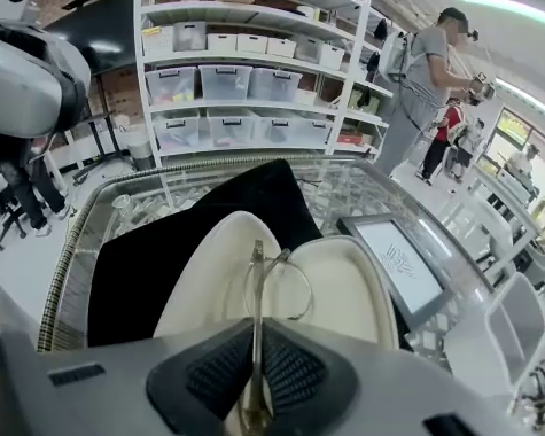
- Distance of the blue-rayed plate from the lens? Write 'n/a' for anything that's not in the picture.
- n/a
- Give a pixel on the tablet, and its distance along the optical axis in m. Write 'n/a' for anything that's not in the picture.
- x=401, y=262, 0.18 m
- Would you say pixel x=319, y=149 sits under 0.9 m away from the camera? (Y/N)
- N.
